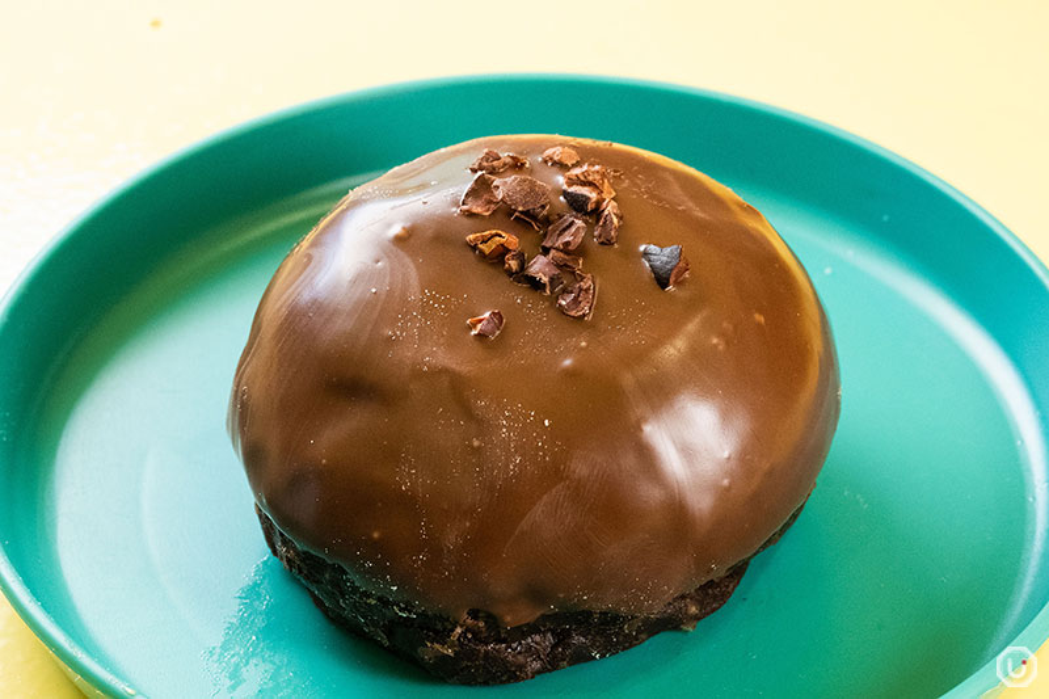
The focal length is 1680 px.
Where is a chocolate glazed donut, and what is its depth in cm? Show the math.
Location: (534, 403)
Opposite edges: (251, 481), (822, 324)
Size in pixels = sqrt((822 - 251)^2 + (481 - 324)^2) = 592 px
Real size ≈ 8.2 cm
Depth = focal length * real size / size in pixels = 1680 * 8.2 / 592 = 23.3 cm
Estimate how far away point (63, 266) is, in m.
0.301
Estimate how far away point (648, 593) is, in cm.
23.0
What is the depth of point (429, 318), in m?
0.230
